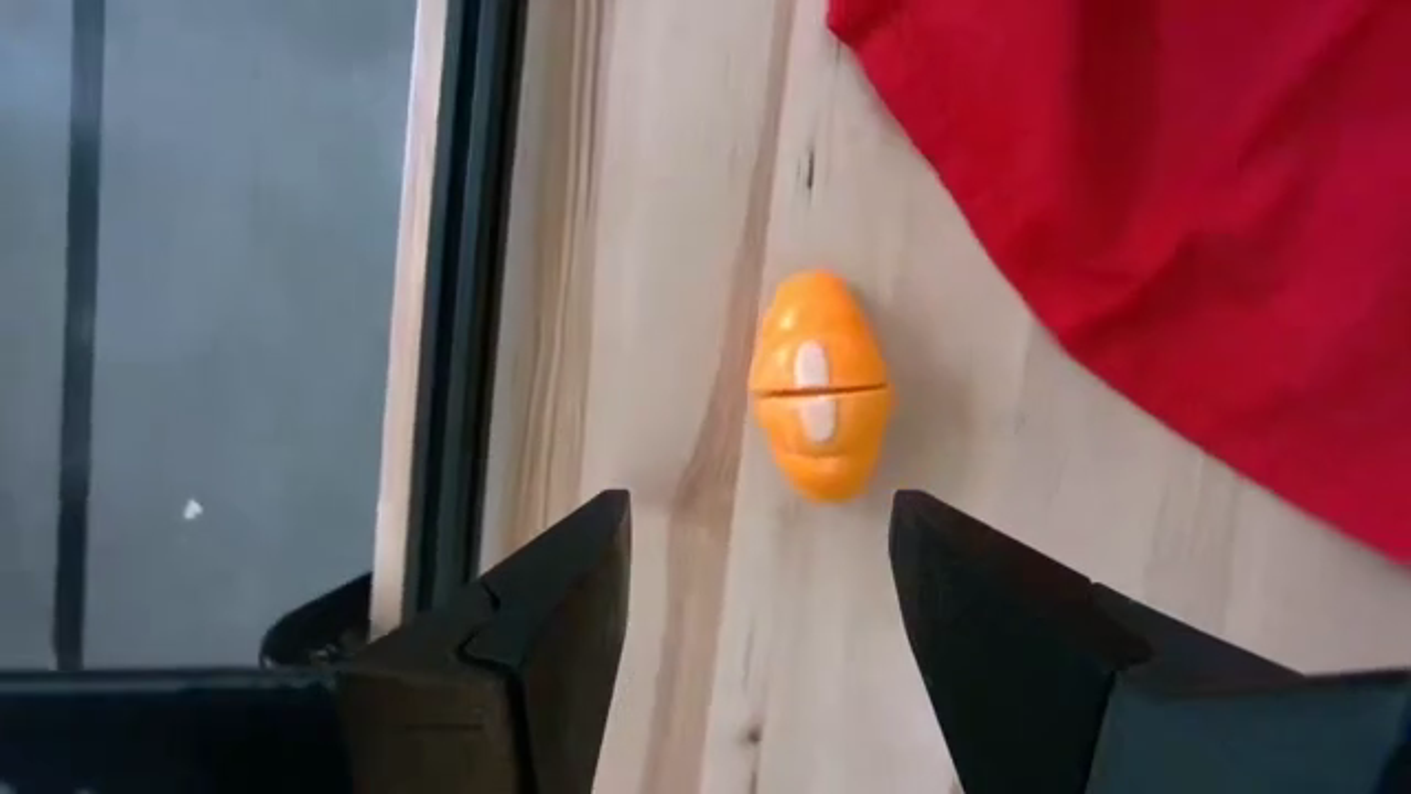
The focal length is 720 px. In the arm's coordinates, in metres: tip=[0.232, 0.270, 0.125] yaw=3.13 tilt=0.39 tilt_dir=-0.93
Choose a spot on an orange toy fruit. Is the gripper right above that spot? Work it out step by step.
Orange toy fruit: at (816, 413)
Where the gripper would land: (831, 452)
Offset right in the picture ≈ -0.004 m
Offset up in the picture ≈ 0.011 m
Picture right, in the arm's axes = (cos(yaw), sin(yaw)) = (cos(3.13), sin(3.13)) = (-1.000, 0.012)
Picture up, in the arm's axes = (-sin(yaw), cos(yaw)) = (-0.012, -1.000)
Move = offset right * picture right + offset up * picture up = -0.004 * (-1.000, 0.012) + 0.011 * (-0.012, -1.000) = (0.004, -0.011) m
New position = tip + move = (0.232, 0.270) + (0.004, -0.011) = (0.236, 0.259) m
Length of the move = sqrt(0.004^2 + (-0.011)^2) = 0.012 m
Lined up (within 0.02 m)? 0.012 < 0.02, so yes
